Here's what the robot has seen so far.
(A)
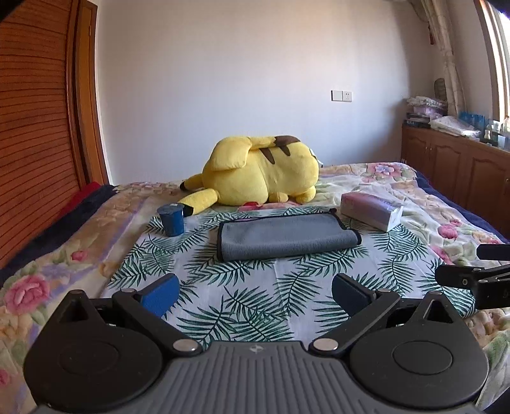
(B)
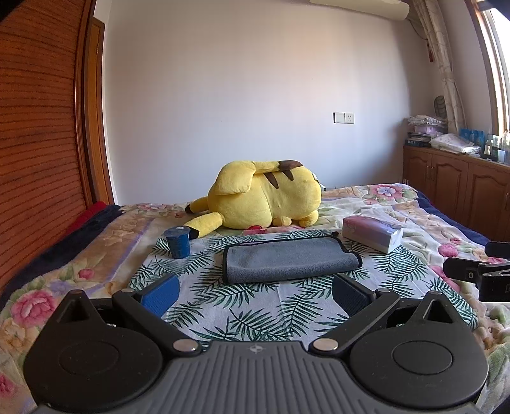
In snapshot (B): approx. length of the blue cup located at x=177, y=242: 3.1 inches
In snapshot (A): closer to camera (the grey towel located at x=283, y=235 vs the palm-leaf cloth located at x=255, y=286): the palm-leaf cloth
